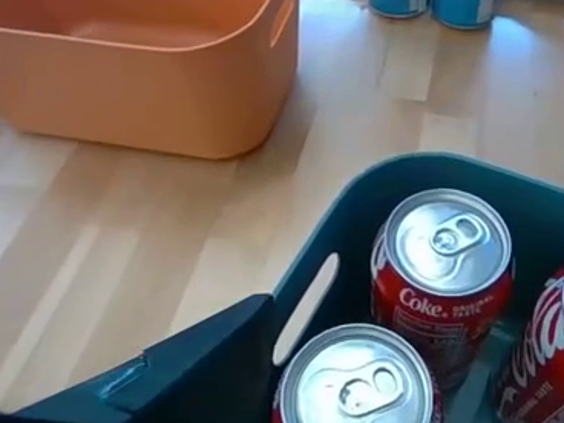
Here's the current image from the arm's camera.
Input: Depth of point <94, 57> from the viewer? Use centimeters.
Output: approx. 34.6 centimeters
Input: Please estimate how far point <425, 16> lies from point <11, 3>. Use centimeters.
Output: approx. 38.1 centimeters
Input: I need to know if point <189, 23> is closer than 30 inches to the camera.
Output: yes
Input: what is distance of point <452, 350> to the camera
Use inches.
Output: approx. 8.5 inches
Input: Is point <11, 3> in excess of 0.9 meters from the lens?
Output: no
